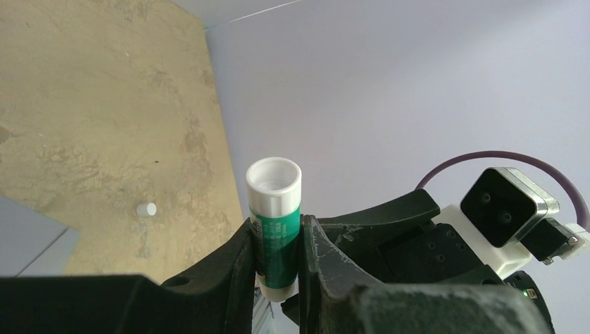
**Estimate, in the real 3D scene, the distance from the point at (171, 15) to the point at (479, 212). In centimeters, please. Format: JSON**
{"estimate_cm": 66.9}

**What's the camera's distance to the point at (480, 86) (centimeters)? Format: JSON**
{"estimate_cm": 66.5}

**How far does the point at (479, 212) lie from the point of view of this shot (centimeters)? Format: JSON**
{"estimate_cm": 20.9}

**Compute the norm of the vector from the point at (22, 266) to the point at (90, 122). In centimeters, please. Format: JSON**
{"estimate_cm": 18.9}

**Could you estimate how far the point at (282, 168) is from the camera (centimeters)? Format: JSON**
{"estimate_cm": 10.6}

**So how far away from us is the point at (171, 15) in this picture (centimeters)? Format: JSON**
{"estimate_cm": 61.9}

